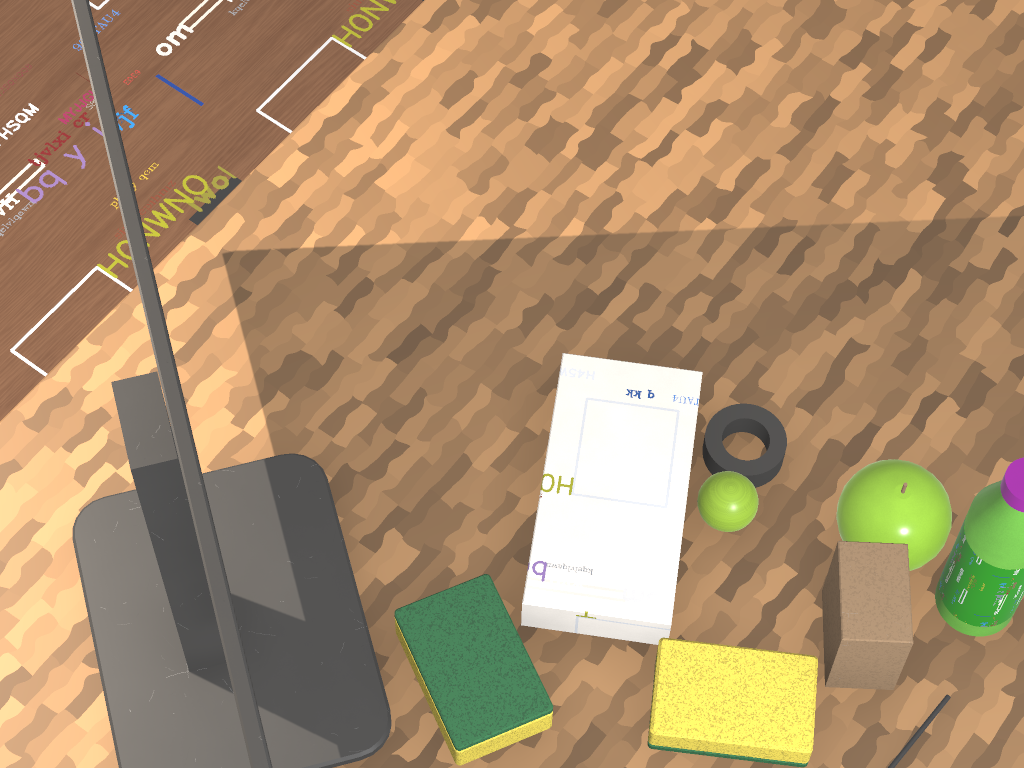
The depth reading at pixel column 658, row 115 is 5.3 feet.
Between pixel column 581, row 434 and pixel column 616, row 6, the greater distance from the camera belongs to pixel column 616, row 6.
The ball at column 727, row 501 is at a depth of 4.6 feet.
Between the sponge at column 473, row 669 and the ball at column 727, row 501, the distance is 0.7 feet.
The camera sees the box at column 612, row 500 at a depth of 4.6 feet.
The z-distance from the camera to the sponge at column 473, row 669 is 4.5 feet.
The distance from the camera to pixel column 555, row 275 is 5.1 feet.
